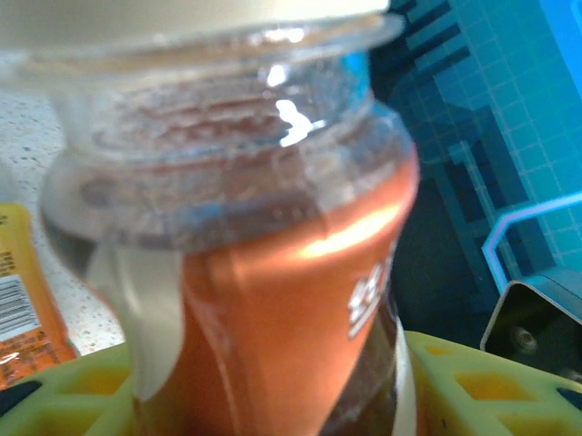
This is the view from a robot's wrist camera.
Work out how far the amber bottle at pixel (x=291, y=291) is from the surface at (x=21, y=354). They're about 21.7 centimeters apart.
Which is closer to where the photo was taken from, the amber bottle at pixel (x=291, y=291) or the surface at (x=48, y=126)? The amber bottle at pixel (x=291, y=291).
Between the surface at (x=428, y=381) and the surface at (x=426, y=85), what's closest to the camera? The surface at (x=428, y=381) is nearer the lens.
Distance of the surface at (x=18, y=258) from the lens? About 20.5 centimeters.
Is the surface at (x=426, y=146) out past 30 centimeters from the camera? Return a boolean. true
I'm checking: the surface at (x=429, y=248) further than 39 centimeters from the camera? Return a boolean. true
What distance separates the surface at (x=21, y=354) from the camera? It's 18.9 centimeters away.
